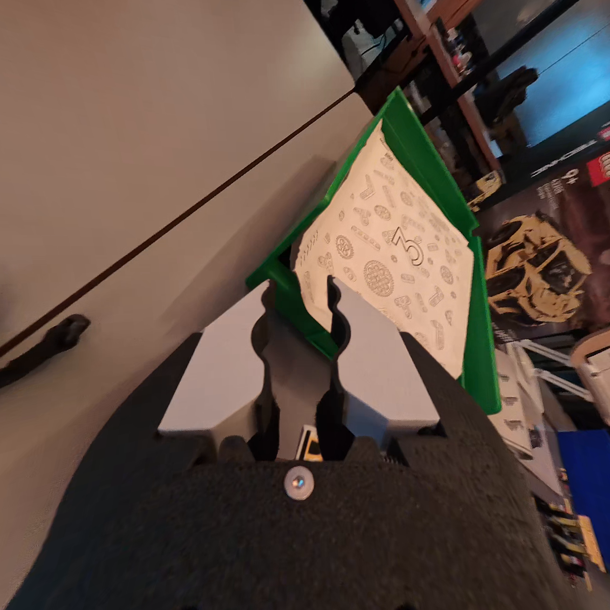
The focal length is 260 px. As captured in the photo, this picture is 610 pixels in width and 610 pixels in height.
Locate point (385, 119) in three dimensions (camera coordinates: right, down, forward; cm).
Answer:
(9.6, -22.1, 30.5)

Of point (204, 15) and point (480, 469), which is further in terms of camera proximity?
point (204, 15)

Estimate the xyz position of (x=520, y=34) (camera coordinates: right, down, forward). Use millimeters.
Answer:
(797, -1000, 945)

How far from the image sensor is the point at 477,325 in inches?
10.30

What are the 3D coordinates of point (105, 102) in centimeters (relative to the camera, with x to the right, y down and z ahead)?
(-13.5, -13.6, 17.3)

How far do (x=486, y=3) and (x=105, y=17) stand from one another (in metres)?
3.85

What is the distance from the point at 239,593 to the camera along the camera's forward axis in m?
0.04

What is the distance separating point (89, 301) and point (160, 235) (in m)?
0.06

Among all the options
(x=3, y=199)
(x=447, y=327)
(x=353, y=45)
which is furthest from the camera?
(x=353, y=45)

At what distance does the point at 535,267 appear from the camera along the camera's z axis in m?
0.42

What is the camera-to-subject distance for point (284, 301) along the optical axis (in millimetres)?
177

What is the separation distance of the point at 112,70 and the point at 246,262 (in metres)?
0.16

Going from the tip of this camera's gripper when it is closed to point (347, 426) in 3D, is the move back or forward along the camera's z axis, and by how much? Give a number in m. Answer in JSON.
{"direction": "back", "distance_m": 0.079}

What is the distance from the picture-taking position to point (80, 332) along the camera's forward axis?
0.12 meters

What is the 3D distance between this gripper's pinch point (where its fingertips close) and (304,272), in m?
0.008

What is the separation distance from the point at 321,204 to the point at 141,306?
0.392 feet

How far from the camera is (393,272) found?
0.778ft

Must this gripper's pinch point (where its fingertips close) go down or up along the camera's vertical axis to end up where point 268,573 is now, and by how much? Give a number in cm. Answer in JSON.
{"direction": "down", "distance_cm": 5.6}

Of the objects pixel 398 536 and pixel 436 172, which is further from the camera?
pixel 436 172

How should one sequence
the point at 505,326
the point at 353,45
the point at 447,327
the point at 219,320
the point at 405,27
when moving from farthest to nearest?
the point at 353,45 > the point at 405,27 > the point at 505,326 > the point at 447,327 > the point at 219,320

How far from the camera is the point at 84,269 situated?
139mm

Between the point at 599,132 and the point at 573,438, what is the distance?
806 mm

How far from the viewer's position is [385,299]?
0.22 meters

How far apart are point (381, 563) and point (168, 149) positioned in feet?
0.82

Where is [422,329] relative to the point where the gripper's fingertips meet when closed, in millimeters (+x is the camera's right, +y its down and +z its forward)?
(103, 36, 72)

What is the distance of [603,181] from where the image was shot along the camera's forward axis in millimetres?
313

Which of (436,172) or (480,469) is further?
(436,172)
